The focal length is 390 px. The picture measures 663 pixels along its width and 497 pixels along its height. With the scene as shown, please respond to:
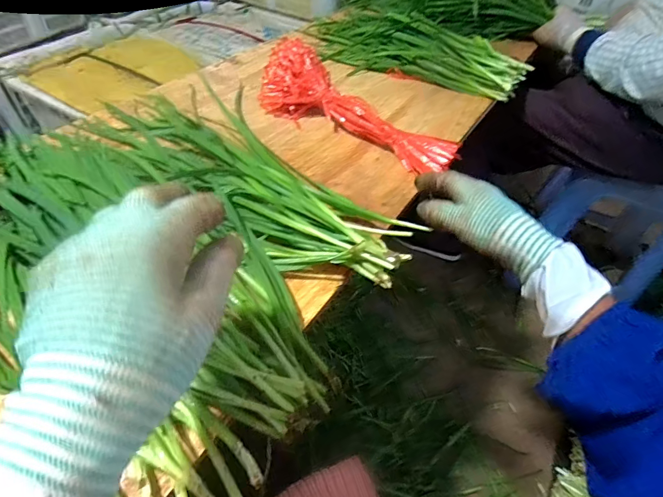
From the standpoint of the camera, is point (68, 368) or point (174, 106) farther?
point (174, 106)

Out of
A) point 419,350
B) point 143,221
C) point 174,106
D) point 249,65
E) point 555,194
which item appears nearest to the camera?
point 143,221

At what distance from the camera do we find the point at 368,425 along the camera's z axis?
33.55 inches

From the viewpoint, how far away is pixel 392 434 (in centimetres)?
85.7

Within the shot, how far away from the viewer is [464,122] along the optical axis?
0.64 m

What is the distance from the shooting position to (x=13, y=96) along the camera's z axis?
1.21 m

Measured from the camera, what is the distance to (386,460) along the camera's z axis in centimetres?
83.0

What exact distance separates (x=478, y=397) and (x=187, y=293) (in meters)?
1.00

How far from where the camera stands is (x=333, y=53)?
75.2 centimetres

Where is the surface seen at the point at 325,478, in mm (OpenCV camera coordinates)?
(-7, 248, 420)

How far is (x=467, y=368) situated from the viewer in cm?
103.8

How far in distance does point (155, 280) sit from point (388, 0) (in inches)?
40.17

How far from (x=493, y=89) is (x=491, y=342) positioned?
713mm

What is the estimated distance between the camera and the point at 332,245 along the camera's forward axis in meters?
0.39

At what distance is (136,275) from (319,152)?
41.5 centimetres

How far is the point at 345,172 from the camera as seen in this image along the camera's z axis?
52.0cm

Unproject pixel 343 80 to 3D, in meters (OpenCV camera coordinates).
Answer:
(0.021, -0.303, 0.702)

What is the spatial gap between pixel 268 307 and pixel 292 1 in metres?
1.68

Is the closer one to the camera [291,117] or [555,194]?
[291,117]

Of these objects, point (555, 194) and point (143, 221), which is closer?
point (143, 221)

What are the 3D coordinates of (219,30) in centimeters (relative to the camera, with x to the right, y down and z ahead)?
(-42.1, -82.0, 146.3)

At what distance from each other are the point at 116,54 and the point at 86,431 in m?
1.38

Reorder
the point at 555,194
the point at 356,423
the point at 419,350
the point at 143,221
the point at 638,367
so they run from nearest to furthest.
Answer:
the point at 143,221 < the point at 638,367 < the point at 356,423 < the point at 419,350 < the point at 555,194
